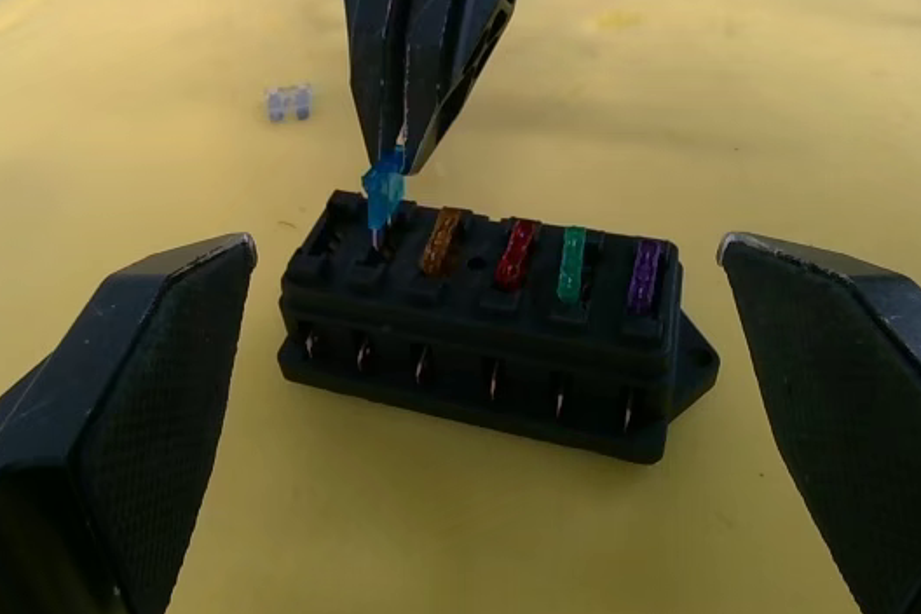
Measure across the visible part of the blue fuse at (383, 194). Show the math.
Physical size ≈ 2.0 cm
Opposite edges: (383, 154), (383, 236)
Size in the image = 236 - 154 = 82 px
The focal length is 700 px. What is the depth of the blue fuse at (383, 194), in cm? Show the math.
Depth = focal length · physical size / size in the image = 700 · 2.0 / 82 = 17.1 cm
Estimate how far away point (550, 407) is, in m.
0.149
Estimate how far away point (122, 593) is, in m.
0.064
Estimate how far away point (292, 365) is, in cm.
16.6
